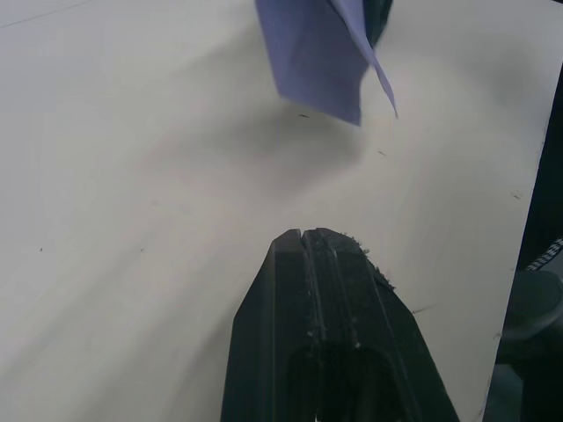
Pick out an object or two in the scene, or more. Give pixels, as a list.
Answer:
- paper [322,53]

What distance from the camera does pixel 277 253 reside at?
0.07 metres

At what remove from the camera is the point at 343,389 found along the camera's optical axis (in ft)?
0.19

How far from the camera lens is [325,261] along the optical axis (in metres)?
0.07

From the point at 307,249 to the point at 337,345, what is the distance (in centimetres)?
2.2

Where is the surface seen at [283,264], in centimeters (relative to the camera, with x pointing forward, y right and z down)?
(7.0, 0.0, 1.1)

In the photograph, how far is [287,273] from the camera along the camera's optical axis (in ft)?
0.22

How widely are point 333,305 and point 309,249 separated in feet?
0.05

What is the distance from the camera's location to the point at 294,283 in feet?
0.22

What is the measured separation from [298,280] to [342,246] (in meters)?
0.01

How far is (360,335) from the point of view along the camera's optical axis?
58mm

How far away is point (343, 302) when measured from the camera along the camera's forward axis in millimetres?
62

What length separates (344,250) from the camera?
73 mm

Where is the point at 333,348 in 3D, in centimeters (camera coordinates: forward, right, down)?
(5.7, 0.9, 2.3)
